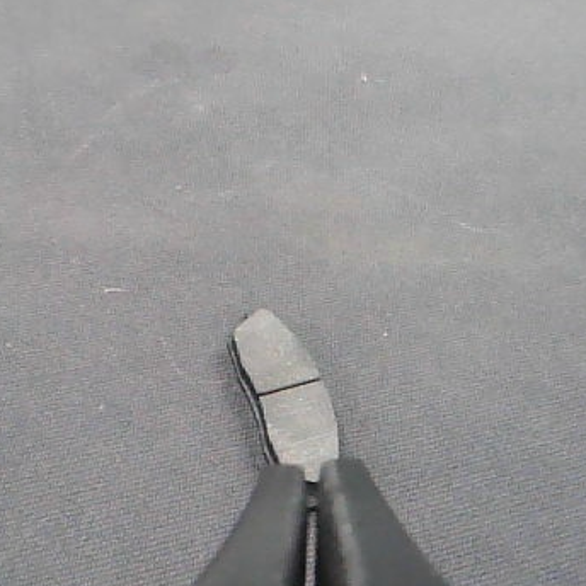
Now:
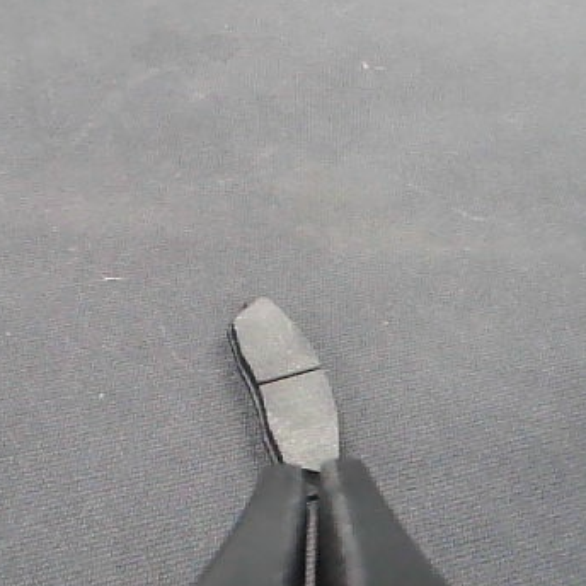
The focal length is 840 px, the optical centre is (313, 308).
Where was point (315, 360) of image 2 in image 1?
[315, 371]
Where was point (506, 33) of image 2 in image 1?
[505, 46]
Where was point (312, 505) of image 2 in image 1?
[312, 516]
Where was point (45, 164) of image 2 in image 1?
[46, 176]
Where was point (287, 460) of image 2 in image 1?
[286, 464]
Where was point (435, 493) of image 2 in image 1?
[434, 504]
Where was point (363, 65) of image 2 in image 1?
[363, 78]
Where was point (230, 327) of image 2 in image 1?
[230, 339]
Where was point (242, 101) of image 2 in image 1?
[243, 113]
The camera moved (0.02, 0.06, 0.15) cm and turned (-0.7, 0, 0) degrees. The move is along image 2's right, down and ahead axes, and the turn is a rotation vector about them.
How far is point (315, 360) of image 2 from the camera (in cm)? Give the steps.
Match in image 1: (315, 371)
Lens distortion: small
With the camera's turn undone = (315, 371) rotated by (0.7, 0, 0) degrees = (315, 361)
Parallax in y = 361 − 360 = 1 px, too small to triangulate
Estimated depth ≈ 39.6 cm
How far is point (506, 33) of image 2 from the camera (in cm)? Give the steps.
Match in image 1: (505, 46)
Lens distortion: small
With the camera's turn undone = (505, 46) rotated by (0.7, 0, 0) degrees = (506, 35)
Parallax in y = 35 − 33 = 2 px, too small to triangulate
Estimated depth ≈ 62.5 cm
